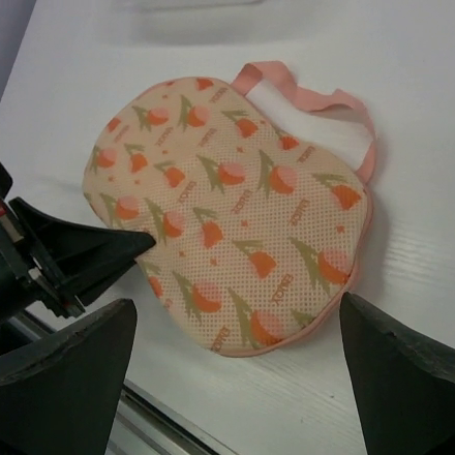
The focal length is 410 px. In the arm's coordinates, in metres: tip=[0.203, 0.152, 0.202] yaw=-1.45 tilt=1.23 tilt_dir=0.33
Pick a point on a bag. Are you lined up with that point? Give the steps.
Bag: at (256, 216)
Going straight down, the gripper lands at: (373, 337)
Error right in the image ~ -0.066 m
Error up in the image ~ 0.091 m
Image right, in the arm's axes = (cos(yaw), sin(yaw)) = (cos(-1.45), sin(-1.45)) = (0.121, -0.993)
Image up, in the arm's axes = (-sin(yaw), cos(yaw)) = (0.993, 0.121)
Move = error right * image right + error up * image up = -0.066 * (0.121, -0.993) + 0.091 * (0.993, 0.121) = (0.082, 0.077) m
New position = tip + move = (0.203, 0.152) + (0.082, 0.077) = (0.285, 0.229) m
Length of the move = sqrt(0.082**2 + 0.077**2) = 0.112 m
Lined up (within 0.02 m)? 0.112 >= 0.02, so no
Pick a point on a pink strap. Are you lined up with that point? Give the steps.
Pink strap: at (307, 100)
Going straight down, the gripper lands at: (373, 337)
Error right in the image ~ -0.033 m
Error up in the image ~ 0.204 m
Image right, in the arm's axes = (cos(yaw), sin(yaw)) = (cos(-1.45), sin(-1.45)) = (0.121, -0.993)
Image up, in the arm's axes = (-sin(yaw), cos(yaw)) = (0.993, 0.121)
Move = error right * image right + error up * image up = -0.033 * (0.121, -0.993) + 0.204 * (0.993, 0.121) = (0.199, 0.057) m
New position = tip + move = (0.203, 0.152) + (0.199, 0.057) = (0.402, 0.209) m
Length of the move = sqrt(0.199**2 + 0.057**2) = 0.207 m
Lined up (within 0.02 m)? 0.207 >= 0.02, so no
